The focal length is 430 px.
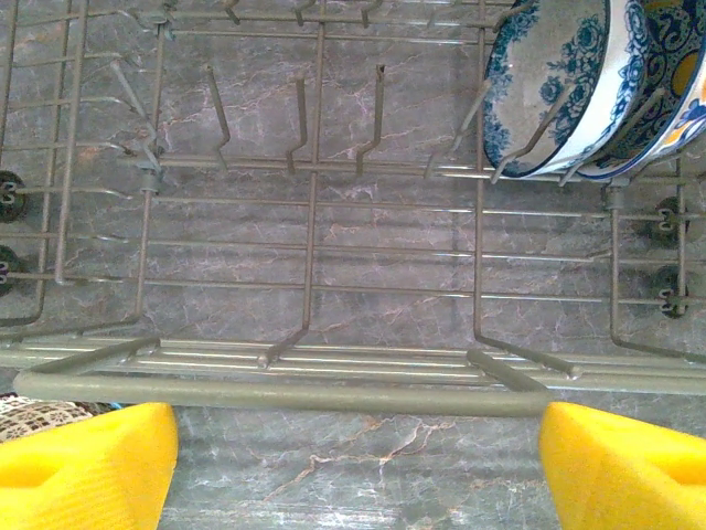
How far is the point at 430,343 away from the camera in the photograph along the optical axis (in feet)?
1.00

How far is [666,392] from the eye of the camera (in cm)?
14.5

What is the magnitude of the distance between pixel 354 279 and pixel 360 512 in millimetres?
160

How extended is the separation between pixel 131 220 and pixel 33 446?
0.28m

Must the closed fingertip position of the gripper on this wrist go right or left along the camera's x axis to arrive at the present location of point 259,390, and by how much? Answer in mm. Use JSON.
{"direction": "left", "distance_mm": 25}

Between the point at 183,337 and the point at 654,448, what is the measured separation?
0.29 meters

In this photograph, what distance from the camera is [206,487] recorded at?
296 mm

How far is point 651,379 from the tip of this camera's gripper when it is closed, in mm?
114

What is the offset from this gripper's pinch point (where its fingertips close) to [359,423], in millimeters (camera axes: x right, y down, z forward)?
(1, 78, 207)

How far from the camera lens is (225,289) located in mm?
309

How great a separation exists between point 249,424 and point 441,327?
0.495ft

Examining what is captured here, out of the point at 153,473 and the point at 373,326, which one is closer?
the point at 153,473

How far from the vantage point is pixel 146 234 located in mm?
306

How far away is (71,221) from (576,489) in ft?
1.15

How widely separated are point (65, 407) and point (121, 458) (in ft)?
0.69

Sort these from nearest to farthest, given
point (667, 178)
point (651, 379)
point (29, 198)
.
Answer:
1. point (651, 379)
2. point (667, 178)
3. point (29, 198)

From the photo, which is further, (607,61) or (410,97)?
(410,97)

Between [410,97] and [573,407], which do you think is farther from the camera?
[410,97]

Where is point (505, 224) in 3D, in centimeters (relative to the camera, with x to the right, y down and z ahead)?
(10.8, -2.7, 31.3)

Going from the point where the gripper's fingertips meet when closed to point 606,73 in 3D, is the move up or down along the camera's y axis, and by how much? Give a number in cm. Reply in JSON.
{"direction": "up", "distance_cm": 11.9}

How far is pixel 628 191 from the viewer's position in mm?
313

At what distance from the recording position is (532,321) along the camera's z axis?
306 mm

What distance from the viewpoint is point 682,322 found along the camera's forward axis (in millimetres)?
306

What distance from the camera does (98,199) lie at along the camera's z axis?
0.32 metres

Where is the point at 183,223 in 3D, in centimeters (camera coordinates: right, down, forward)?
(-12.7, -2.8, 31.4)

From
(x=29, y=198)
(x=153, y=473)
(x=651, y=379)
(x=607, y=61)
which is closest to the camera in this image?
(x=153, y=473)

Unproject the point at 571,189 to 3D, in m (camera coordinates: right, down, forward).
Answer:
(0.157, -0.053, 0.314)
